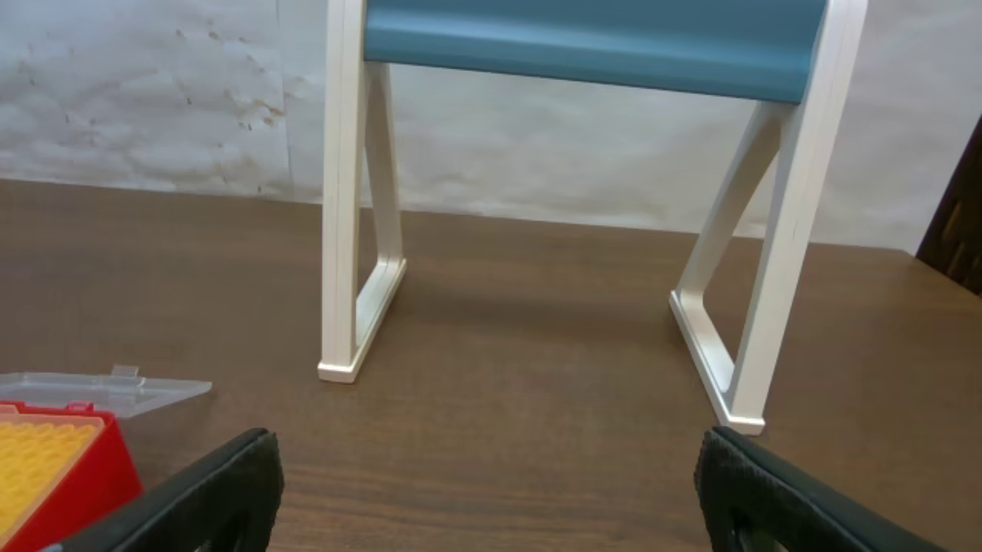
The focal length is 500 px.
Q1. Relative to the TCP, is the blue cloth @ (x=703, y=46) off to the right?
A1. yep

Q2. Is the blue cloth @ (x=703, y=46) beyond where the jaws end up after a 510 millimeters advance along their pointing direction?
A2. nope

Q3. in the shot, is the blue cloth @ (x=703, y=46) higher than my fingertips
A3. yep

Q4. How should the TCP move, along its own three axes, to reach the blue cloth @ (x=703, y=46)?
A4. 115 millimeters right, 57 millimeters up and 237 millimeters forward

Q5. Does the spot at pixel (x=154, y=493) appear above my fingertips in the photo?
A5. nope

